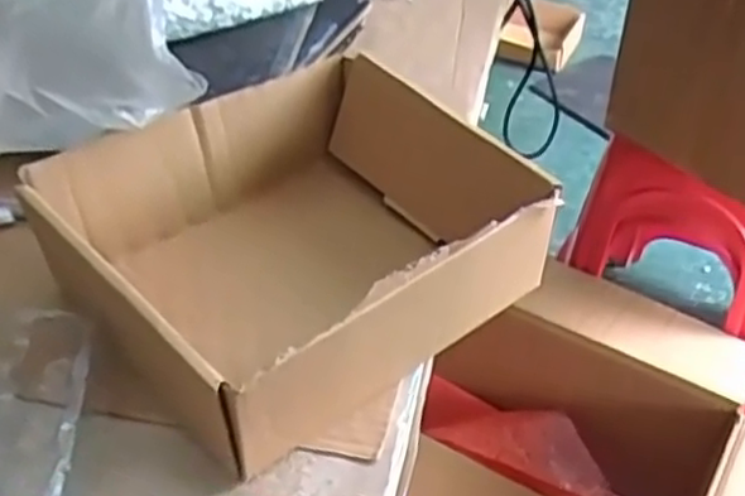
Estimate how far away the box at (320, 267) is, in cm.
46.2
